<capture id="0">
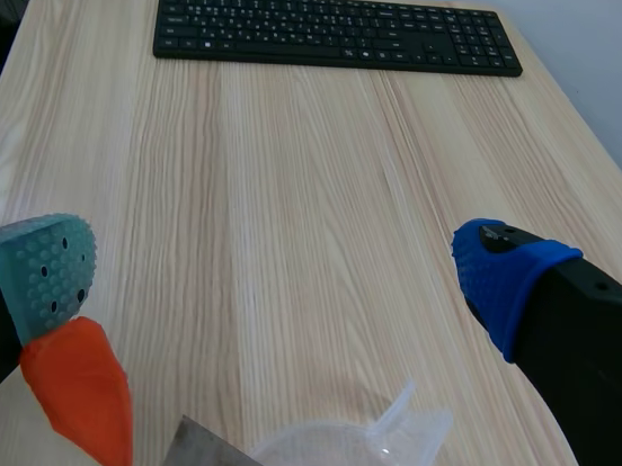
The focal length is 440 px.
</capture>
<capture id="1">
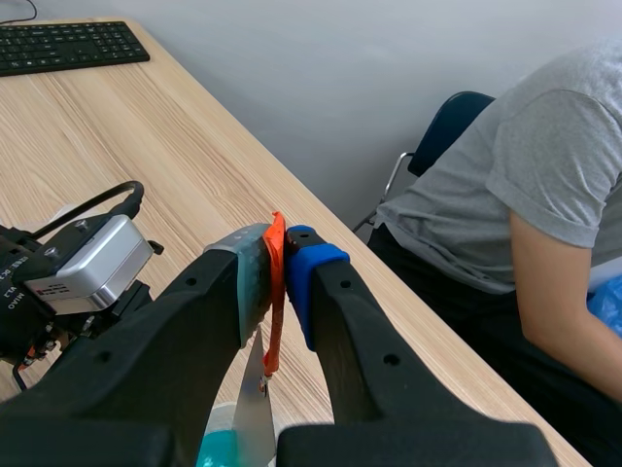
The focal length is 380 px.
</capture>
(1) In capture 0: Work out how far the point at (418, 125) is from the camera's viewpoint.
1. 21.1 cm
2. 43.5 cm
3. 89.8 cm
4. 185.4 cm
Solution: 2.
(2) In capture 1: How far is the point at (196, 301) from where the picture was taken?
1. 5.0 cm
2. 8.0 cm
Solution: 2.
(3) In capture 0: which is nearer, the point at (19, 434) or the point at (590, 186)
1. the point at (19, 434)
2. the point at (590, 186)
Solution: 1.
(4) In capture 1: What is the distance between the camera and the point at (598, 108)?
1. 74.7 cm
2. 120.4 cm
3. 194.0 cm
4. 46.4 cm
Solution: 4.
